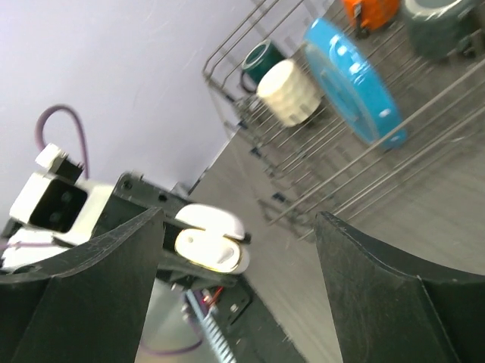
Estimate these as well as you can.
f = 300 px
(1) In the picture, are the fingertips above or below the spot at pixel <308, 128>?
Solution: below
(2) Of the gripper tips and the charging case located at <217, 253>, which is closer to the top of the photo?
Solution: the gripper tips
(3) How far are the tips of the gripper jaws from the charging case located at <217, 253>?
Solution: 2.3 inches
